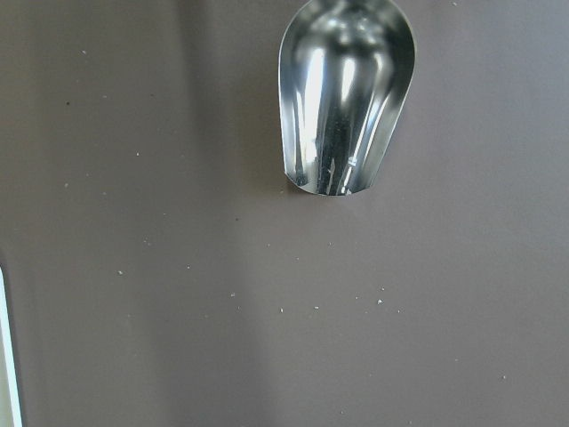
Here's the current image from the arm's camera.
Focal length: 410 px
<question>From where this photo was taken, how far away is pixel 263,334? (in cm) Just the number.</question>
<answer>34.0</answer>
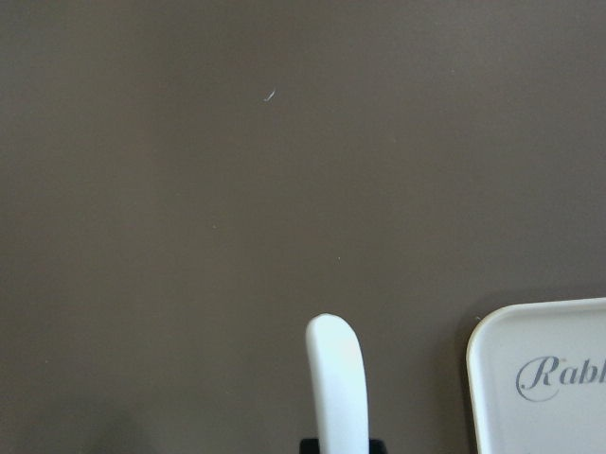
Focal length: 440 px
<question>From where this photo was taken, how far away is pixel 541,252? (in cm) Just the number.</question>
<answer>27.5</answer>
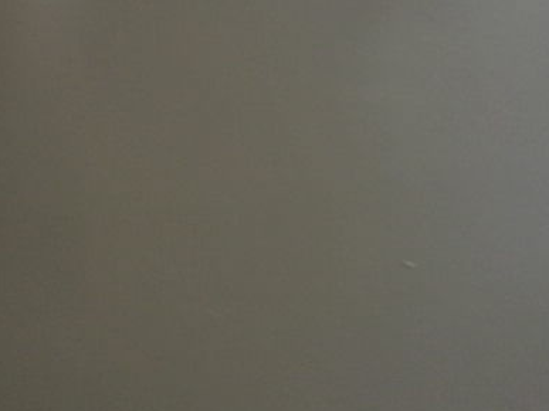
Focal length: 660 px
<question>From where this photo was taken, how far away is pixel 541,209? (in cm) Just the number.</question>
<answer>37.3</answer>
